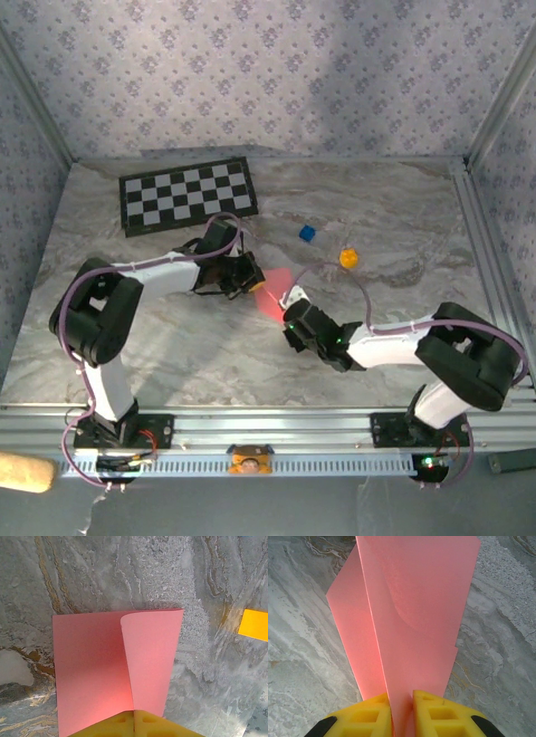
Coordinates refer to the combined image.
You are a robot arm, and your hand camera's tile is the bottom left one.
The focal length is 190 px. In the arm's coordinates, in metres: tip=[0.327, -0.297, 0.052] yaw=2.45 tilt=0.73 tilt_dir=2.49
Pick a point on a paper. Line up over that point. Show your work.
Paper: at (93, 673)
Spot straight below the gripper: (95, 690)
Gap right in the picture ≈ 0.000 m
Gap up in the picture ≈ 0.011 m
Picture right, in the arm's axes = (cos(yaw), sin(yaw)) = (cos(2.45), sin(2.45)) = (-0.770, 0.638)
Picture up, in the arm's axes = (-sin(yaw), cos(yaw)) = (-0.638, -0.770)
Move = gap right * picture right + gap up * picture up = 0.000 * (-0.770, 0.638) + 0.011 * (-0.638, -0.770) = (-0.007, -0.008) m
New position = tip + move = (0.327, -0.297) + (-0.007, -0.008) = (0.320, -0.305) m
Distance to move = sqrt((-0.007)^2 + (-0.008)^2) = 0.011 m
Already lined up (within 0.02 m)? 0.011 < 0.02, so yes
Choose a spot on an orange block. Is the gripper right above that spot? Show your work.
Orange block: at (261, 625)
Spot straight below the gripper: (95, 690)
Gap right in the picture ≈ 0.208 m
Gap up in the picture ≈ 0.003 m
Picture right, in the arm's axes = (cos(yaw), sin(yaw)) = (cos(2.45), sin(2.45)) = (-0.770, 0.638)
Picture up, in the arm's axes = (-sin(yaw), cos(yaw)) = (-0.638, -0.770)
Move = gap right * picture right + gap up * picture up = 0.208 * (-0.770, 0.638) + 0.003 * (-0.638, -0.770) = (-0.162, 0.130) m
New position = tip + move = (0.327, -0.297) + (-0.162, 0.130) = (0.165, -0.167) m
Distance to move = sqrt((-0.162)^2 + 0.130^2) = 0.208 m
Lined up (within 0.02 m)? 0.208 >= 0.02, so no
